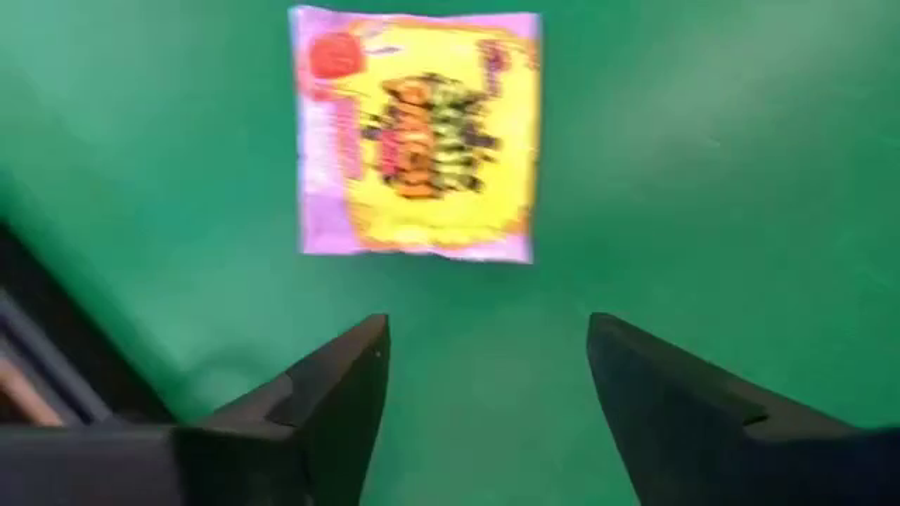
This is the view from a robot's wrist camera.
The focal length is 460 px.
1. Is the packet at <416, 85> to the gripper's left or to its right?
left
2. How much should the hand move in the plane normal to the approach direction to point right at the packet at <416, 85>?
left 2.1 centimeters and up 5.7 centimeters
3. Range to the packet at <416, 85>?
14.0 centimeters
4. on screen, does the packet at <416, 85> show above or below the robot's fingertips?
above
